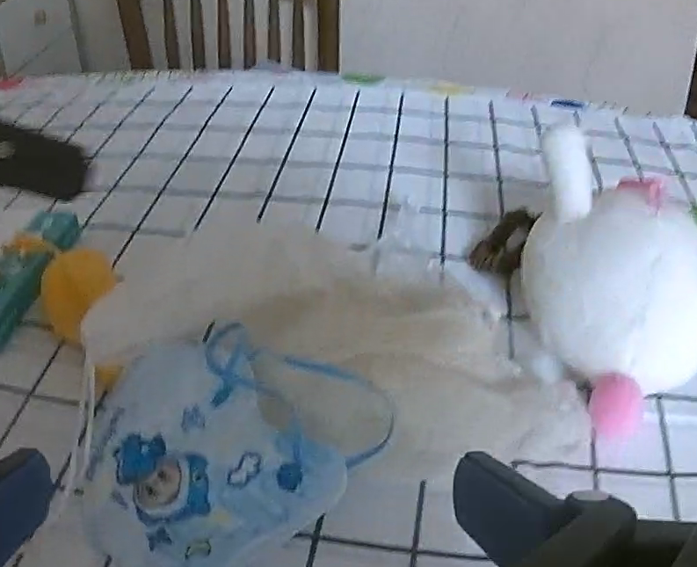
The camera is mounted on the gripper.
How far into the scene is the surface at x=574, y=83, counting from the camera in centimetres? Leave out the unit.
124.8
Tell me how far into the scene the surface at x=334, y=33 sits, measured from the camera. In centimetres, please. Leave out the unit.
105.4
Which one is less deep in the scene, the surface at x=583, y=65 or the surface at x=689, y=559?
surface at x=689, y=559
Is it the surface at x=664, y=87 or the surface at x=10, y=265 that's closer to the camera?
surface at x=10, y=265
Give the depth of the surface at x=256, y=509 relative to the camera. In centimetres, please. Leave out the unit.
23.6
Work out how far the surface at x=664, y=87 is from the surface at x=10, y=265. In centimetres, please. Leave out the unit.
130.4
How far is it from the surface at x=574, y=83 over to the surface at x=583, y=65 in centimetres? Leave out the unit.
4.5
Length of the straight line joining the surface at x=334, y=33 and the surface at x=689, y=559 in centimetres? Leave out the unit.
108.5
